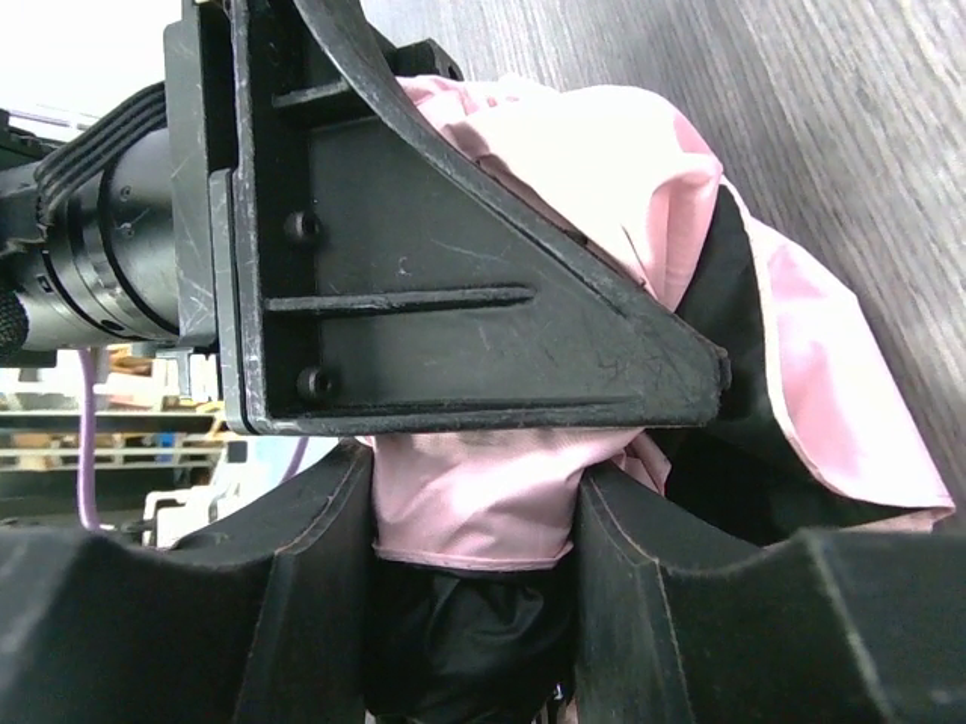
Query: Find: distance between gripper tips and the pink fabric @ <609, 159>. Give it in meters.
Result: 0.077 meters
